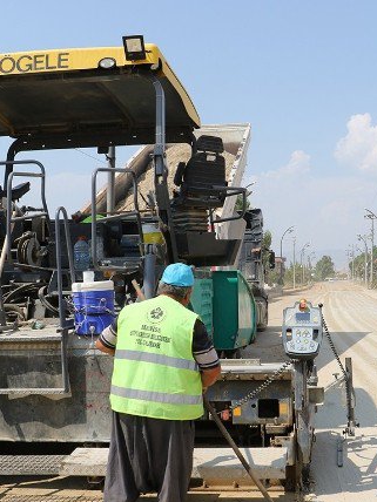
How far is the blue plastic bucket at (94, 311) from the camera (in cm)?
452.0
